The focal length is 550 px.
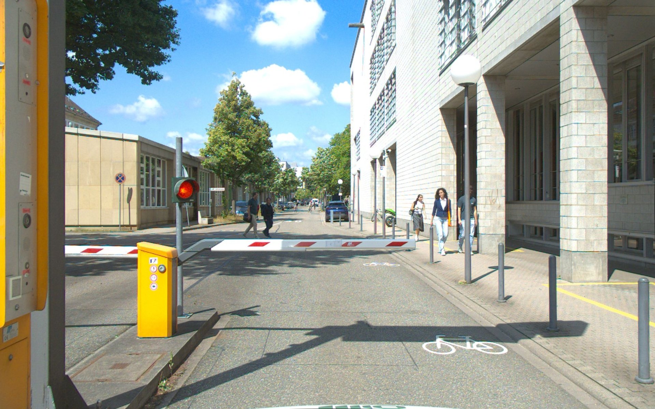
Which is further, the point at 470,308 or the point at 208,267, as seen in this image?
the point at 208,267

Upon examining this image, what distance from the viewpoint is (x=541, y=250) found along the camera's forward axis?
15.8m

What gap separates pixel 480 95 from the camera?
15530mm

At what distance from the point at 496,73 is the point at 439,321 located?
9826mm

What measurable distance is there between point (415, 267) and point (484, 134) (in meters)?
4.65

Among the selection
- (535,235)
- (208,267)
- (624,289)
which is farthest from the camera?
(535,235)

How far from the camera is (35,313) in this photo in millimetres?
2479

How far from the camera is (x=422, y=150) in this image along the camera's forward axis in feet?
79.5

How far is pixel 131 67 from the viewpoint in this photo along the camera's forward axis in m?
16.7

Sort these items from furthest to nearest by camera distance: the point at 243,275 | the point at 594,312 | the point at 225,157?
the point at 225,157 → the point at 243,275 → the point at 594,312

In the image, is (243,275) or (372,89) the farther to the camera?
(372,89)

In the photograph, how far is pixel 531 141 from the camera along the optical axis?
19813 millimetres

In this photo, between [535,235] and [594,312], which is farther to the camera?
[535,235]

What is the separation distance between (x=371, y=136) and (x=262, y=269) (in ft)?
119

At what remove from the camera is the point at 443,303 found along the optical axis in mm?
8367

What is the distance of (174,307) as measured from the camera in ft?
18.4

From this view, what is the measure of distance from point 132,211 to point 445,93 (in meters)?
19.1

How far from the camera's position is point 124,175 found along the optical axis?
1192 inches

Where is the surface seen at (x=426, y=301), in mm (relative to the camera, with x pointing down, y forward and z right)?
(1479, 8552, 1459)

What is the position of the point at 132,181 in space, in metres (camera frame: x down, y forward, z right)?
(-1.03, 30.55, -11.10)

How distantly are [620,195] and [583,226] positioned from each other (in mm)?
4073

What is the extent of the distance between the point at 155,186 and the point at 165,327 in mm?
31756

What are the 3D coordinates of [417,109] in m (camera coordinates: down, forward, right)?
(-3.99, 25.25, 3.89)
